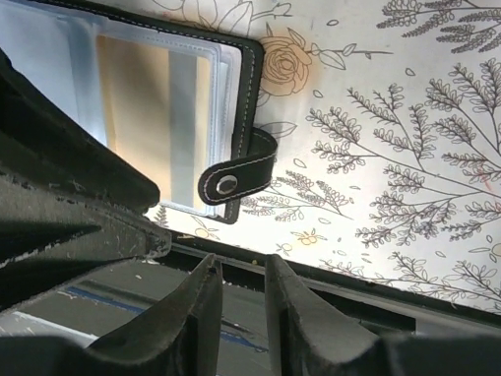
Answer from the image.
How far forward of the tool tip is the card holder at (150, 79), along the tool axis?
=> Still 86 mm.
sideways move needed to align with the card holder at (150, 79)?
=> Approximately 42 mm to the left.
